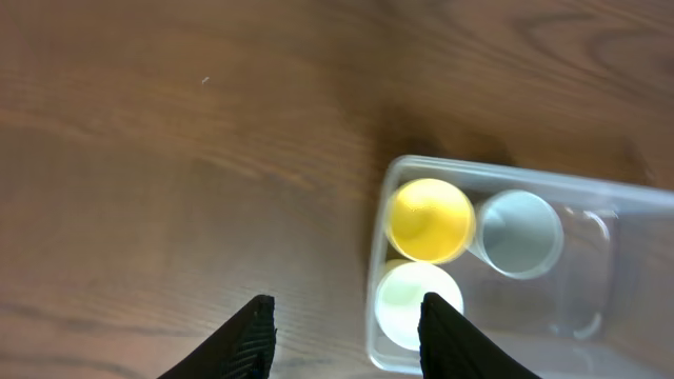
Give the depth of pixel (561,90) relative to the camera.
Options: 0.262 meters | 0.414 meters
0.414 meters
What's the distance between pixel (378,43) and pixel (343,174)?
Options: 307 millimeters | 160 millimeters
160 millimeters
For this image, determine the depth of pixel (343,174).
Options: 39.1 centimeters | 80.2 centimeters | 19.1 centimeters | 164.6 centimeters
39.1 centimeters
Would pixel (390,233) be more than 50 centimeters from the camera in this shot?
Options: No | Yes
No
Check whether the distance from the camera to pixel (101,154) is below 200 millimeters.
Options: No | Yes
No
